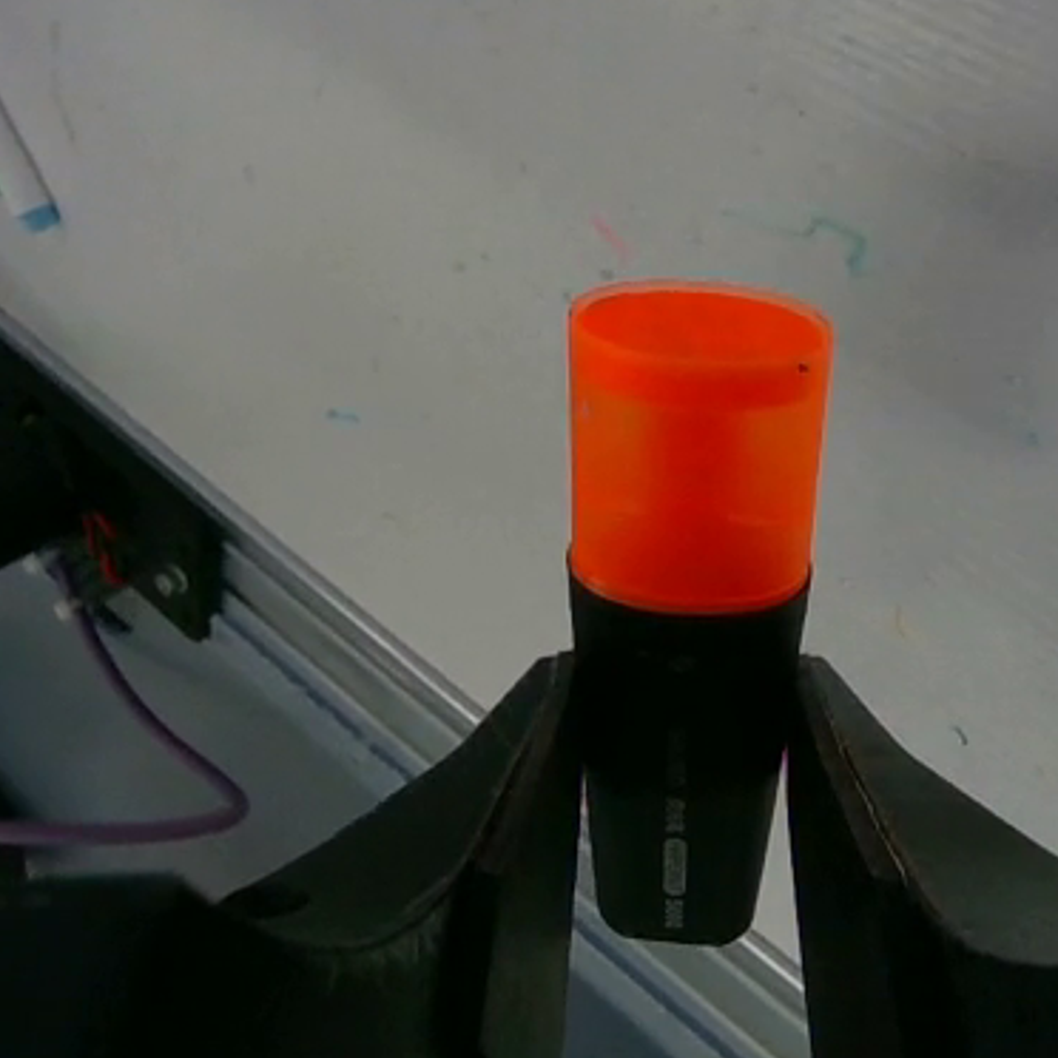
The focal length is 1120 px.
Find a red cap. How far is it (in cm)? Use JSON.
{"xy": [695, 376], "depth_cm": 10.1}
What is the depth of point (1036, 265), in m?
0.209
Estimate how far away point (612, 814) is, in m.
0.141
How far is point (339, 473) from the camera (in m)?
0.376
